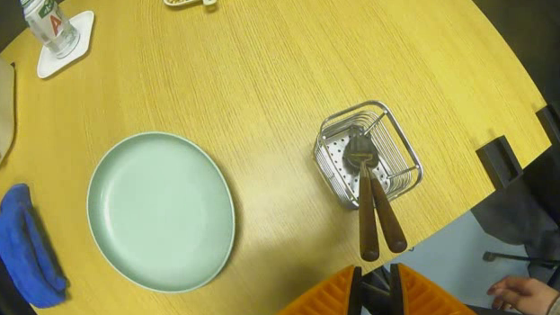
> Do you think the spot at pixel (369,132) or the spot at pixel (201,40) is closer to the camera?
the spot at pixel (369,132)
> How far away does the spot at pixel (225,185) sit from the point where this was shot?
12.9 inches
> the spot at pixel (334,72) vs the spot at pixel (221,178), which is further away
the spot at pixel (334,72)
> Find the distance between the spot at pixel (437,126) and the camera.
14.4 inches
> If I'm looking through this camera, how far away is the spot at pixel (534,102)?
14.8 inches
